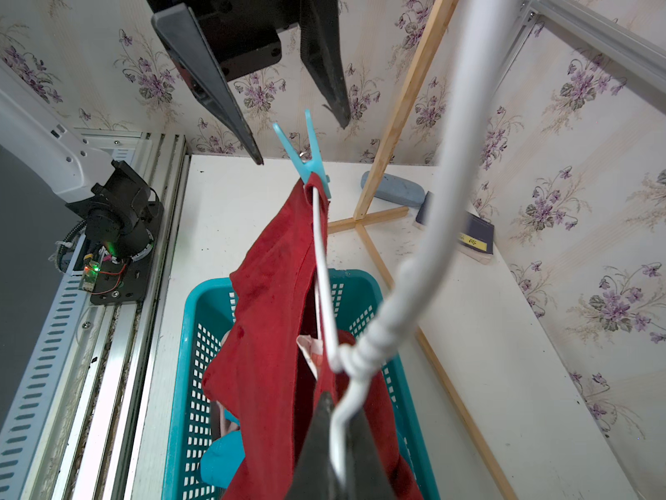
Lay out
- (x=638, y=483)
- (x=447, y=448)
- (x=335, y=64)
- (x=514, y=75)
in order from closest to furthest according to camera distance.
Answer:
(x=335, y=64), (x=447, y=448), (x=638, y=483), (x=514, y=75)

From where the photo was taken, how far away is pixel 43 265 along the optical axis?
1.472 feet

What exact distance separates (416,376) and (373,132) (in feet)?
1.92

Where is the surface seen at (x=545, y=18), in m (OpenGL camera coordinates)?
(0.439, 0.446, -0.569)

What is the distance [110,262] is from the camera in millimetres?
460

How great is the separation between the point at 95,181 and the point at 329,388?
41.8 cm

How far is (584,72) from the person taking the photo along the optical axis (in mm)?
510

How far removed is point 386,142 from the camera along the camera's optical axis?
1.482 ft

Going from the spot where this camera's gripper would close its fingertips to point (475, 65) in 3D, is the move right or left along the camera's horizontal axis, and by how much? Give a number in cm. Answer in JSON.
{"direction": "right", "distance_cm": 2.2}

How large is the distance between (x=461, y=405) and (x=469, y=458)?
0.06 m

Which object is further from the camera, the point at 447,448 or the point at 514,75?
the point at 514,75

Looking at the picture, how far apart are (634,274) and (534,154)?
0.931ft

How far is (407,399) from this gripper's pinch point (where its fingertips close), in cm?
28.2

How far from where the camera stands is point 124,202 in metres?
0.39

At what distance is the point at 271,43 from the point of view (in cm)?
19.3

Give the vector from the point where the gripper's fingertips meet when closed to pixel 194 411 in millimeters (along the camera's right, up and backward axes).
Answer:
(-154, -116, -216)

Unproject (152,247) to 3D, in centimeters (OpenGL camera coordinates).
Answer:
(-31.5, 0.4, -49.3)

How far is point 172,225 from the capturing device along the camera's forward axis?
21.41 inches

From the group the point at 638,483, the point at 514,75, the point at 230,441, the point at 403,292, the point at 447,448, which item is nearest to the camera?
the point at 403,292

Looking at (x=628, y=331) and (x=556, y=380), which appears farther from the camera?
(x=556, y=380)

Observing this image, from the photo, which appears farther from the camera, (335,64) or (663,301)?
(663,301)

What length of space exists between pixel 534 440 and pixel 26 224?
89.9 centimetres

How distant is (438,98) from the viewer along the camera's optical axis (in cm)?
72.8

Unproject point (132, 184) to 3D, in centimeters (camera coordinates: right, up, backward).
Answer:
(-28.6, 8.7, -40.3)

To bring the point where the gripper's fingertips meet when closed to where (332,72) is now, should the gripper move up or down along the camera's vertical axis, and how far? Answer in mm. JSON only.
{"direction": "up", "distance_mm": 154}

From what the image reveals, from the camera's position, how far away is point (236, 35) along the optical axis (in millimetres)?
179

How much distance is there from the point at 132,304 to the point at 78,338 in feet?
0.24
